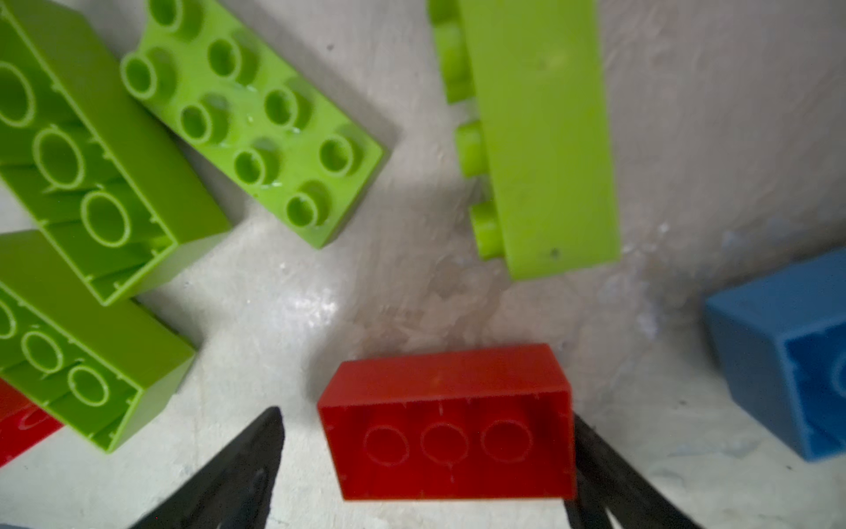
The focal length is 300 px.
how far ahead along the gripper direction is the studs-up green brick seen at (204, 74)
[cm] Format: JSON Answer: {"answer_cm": 2.6}
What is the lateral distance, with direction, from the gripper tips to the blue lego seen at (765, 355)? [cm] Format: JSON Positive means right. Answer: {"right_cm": 7.5}
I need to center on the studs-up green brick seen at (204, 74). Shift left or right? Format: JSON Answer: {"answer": "left"}
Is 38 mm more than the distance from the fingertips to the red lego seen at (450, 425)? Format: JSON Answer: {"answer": true}
